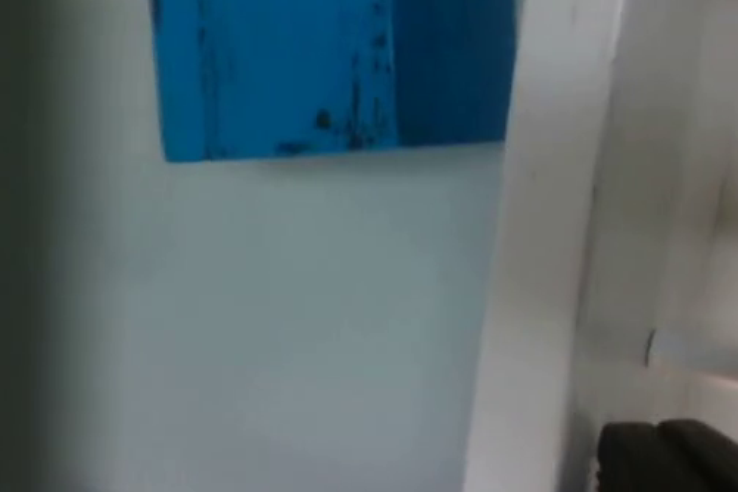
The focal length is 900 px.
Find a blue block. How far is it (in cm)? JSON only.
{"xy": [330, 11], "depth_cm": 14.7}
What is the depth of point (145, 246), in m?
0.245
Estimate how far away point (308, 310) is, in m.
0.219
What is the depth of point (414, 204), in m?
0.200
